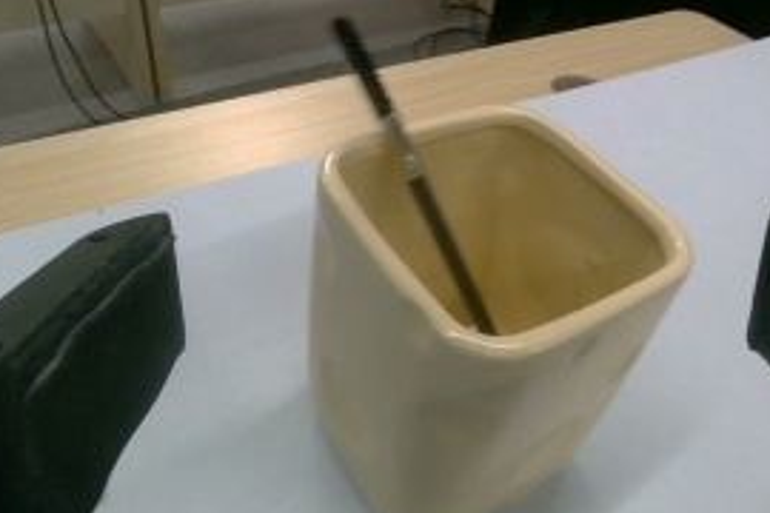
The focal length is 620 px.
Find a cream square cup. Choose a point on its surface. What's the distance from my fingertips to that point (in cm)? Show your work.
Where the fingertips would meet: pixel (456, 237), depth ~ 11.4 cm
Cream square cup: pixel (457, 408), depth ~ 13.9 cm
Forward = object depth - fingertip depth = 13.9 - 11.4 = 2.5 cm
Right of the fingertips ~ 0.3 cm
Down from the fingertips ~ 4.0 cm
Straight-line distance = sqrt(forward**2 + right**2 + down**2) = sqrt(2.5**2 + 0.3**2 + 4.0**2) = 4.7 cm
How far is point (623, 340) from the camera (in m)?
0.154
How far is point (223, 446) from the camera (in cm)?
21.3
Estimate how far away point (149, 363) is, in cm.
8.2
